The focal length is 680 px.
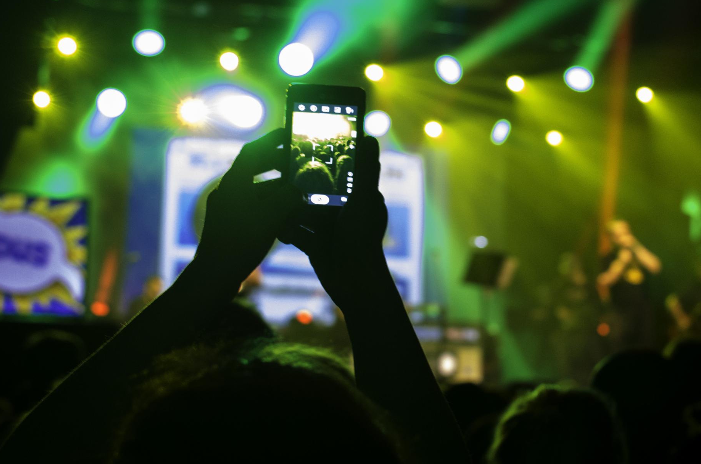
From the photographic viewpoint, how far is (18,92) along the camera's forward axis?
12.1ft

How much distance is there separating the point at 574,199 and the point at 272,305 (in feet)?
14.5

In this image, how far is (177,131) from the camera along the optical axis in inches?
329

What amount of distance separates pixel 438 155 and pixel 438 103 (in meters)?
2.13

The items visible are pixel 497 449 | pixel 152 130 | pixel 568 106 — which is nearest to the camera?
pixel 497 449

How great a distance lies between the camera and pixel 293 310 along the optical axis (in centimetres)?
832

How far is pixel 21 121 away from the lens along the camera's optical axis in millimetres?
3757

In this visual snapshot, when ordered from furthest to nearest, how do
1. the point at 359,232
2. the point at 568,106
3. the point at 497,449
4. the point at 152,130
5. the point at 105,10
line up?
the point at 152,130 → the point at 568,106 → the point at 105,10 → the point at 497,449 → the point at 359,232

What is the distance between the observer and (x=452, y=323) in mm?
7890

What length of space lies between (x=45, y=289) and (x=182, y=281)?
7479mm

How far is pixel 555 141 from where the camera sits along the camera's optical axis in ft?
27.1

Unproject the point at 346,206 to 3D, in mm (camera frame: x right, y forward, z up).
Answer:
(-5, 840, 31)

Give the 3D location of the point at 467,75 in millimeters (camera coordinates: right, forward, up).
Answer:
(1149, 6657, 1538)

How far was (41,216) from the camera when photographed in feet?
24.9

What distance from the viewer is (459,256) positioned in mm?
9940

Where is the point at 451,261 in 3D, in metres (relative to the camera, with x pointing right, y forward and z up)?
(1.47, 9.87, -0.43)

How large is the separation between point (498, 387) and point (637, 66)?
146 inches

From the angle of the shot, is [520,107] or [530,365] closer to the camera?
[520,107]

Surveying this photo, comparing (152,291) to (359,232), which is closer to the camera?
(359,232)

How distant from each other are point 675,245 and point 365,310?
8.77 m

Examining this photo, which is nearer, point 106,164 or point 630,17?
point 630,17

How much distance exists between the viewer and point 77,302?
7466 millimetres

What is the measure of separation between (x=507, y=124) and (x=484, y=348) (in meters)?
2.61
